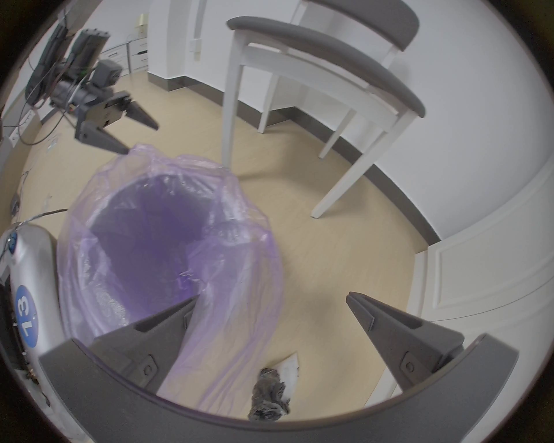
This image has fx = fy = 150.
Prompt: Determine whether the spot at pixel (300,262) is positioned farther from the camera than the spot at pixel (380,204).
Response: nope

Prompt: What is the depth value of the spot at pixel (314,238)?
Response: 19.1 inches

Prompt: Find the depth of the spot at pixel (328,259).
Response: 18.3 inches

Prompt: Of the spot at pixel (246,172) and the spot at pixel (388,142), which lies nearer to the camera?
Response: the spot at pixel (388,142)

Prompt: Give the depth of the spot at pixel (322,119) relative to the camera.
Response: 28.0 inches

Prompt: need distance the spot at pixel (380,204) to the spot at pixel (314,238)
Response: 19.5 inches

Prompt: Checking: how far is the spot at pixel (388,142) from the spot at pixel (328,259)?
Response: 14.6 inches

